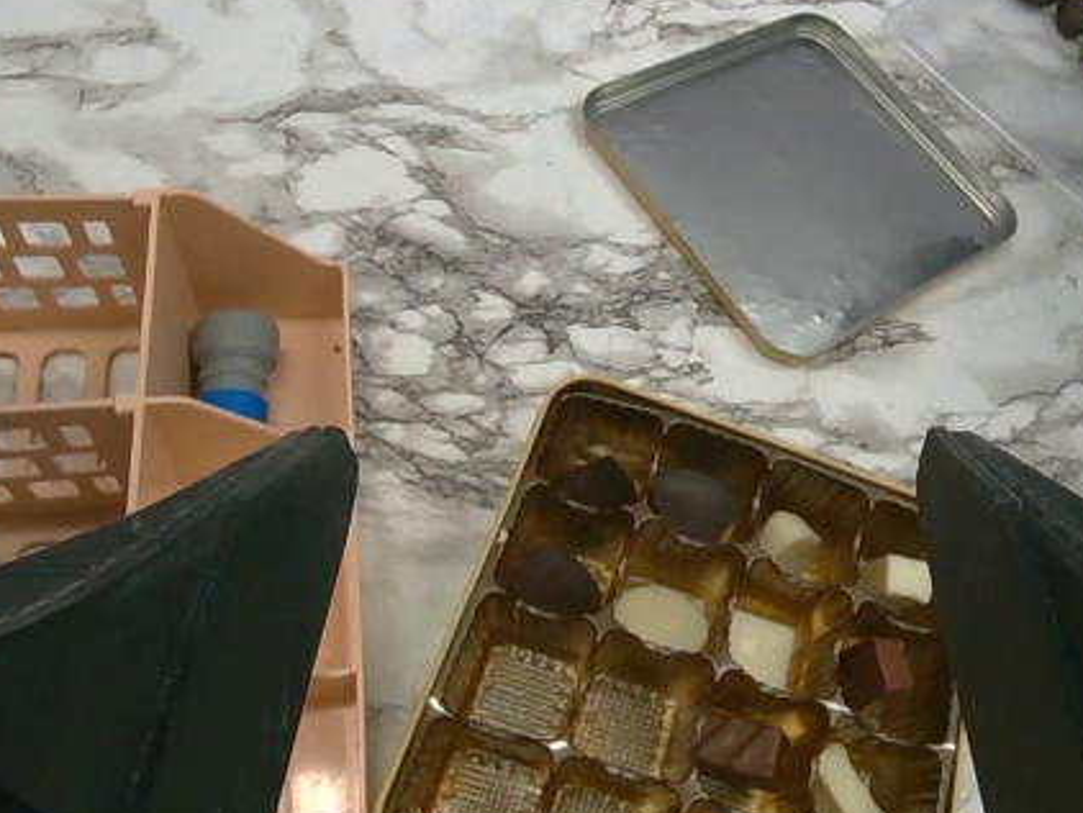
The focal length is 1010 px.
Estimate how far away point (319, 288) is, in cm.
41.1
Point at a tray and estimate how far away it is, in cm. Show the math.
Pixel: (547, 801)
Edge pixels: (457, 616), (955, 800)
Span in pixels = sqrt((955 - 457)^2 + (800 - 616)^2) = 531 px
Real span: about 17.9 cm
Depth = focal length * real span / span in pixels = 1010 * 17.9 / 531 = 34.0 cm
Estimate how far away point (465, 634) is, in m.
0.33
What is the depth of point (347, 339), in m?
0.39
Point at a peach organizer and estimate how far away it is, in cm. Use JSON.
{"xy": [16, 321], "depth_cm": 39.1}
